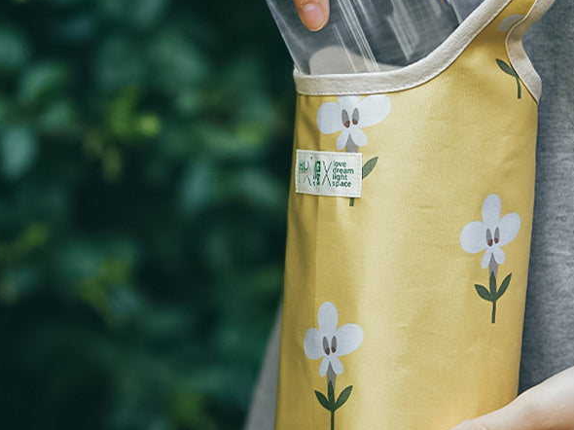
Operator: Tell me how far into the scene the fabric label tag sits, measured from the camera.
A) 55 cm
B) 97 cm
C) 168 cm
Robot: A) 55 cm
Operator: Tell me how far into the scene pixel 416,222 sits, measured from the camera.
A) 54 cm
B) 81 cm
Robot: A) 54 cm
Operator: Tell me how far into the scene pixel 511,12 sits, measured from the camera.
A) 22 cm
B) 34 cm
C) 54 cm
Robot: C) 54 cm
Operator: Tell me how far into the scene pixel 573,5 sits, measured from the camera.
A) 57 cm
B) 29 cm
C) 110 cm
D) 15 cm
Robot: A) 57 cm
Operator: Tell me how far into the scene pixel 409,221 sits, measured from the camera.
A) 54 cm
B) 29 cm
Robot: A) 54 cm
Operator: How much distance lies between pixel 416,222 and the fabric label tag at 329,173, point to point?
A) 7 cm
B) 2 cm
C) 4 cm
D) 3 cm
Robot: C) 4 cm
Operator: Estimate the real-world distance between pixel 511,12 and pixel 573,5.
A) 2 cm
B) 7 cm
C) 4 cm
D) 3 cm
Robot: C) 4 cm
